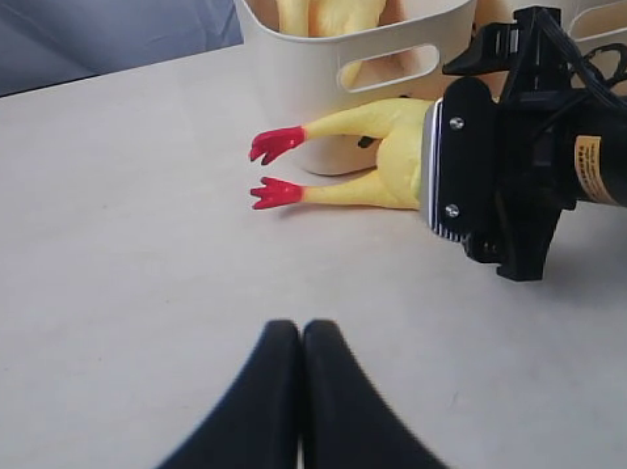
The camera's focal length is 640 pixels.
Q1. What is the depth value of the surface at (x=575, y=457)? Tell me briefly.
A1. It's roughly 38.4cm from the lens.

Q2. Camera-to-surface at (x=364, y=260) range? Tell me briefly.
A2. Approximately 49.2cm.

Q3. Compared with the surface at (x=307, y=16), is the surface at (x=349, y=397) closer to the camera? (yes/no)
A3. yes

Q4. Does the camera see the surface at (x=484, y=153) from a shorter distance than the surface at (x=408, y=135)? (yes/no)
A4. yes

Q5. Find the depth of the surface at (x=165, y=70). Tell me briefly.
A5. About 69.2cm from the camera.

